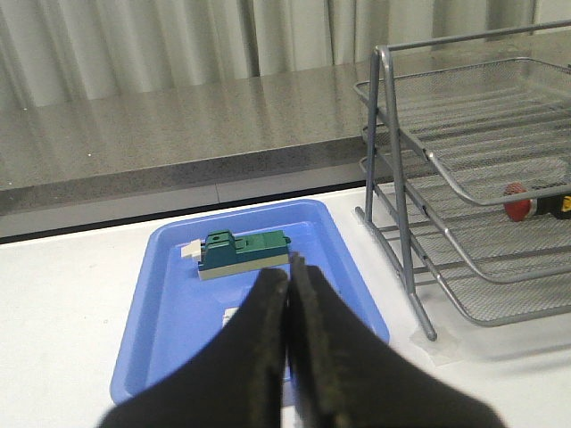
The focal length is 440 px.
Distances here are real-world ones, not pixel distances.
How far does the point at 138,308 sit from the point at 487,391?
1.185 feet

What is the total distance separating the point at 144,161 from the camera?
2.407 feet

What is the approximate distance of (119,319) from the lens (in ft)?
1.735

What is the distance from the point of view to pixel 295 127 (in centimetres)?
80.7

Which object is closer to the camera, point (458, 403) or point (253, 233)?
point (458, 403)

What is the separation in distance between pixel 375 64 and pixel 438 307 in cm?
27.3

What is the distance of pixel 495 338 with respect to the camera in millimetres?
437

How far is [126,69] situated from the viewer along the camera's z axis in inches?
48.23

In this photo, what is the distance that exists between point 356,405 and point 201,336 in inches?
17.76

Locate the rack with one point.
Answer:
(464, 178)

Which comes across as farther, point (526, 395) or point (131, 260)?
point (131, 260)

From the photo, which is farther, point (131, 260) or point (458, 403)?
point (131, 260)

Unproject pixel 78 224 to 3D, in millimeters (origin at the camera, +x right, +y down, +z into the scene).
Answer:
(-353, 51, 746)

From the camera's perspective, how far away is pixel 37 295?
59.5cm

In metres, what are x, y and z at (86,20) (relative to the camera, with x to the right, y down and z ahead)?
(-0.530, -0.461, 1.169)

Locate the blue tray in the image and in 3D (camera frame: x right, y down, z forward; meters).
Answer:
(169,340), at (-0.127, 0.160, 0.481)

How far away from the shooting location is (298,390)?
0.090 m

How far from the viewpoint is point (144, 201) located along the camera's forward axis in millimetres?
739

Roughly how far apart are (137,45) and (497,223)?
992mm
